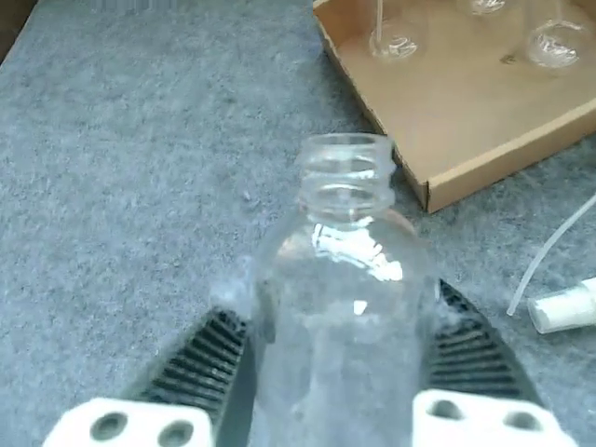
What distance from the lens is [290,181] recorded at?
0.897 ft

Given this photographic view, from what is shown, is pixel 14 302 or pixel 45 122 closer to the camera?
pixel 14 302

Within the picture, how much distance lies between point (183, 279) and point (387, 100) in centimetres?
17.5

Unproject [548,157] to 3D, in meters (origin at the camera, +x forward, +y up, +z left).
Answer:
(0.232, 0.035, -0.139)

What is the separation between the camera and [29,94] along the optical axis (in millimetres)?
381

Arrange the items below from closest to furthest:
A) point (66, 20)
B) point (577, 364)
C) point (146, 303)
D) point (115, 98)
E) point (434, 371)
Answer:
point (434, 371) → point (577, 364) → point (146, 303) → point (115, 98) → point (66, 20)

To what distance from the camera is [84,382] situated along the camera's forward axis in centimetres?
26.8

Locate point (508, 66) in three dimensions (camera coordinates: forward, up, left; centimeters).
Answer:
(25.5, 9.4, -12.8)

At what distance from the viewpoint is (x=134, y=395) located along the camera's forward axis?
8.2cm

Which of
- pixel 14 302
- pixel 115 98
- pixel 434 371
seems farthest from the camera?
pixel 115 98

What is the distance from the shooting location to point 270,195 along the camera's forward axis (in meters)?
0.274

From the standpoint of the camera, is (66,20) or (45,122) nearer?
(45,122)

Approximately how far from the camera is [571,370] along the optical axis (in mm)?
197

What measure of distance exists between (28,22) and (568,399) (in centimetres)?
53.6

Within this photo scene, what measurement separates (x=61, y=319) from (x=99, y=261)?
0.046m

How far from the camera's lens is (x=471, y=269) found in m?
0.224

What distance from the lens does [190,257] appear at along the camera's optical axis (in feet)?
0.905

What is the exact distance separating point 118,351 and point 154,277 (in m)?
0.051

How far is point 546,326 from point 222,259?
181 millimetres

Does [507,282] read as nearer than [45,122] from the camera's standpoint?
Yes

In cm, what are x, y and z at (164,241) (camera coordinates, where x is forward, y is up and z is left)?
(28.6, -1.3, 9.0)

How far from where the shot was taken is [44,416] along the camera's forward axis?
26.9 centimetres

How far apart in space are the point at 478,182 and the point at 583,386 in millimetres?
108
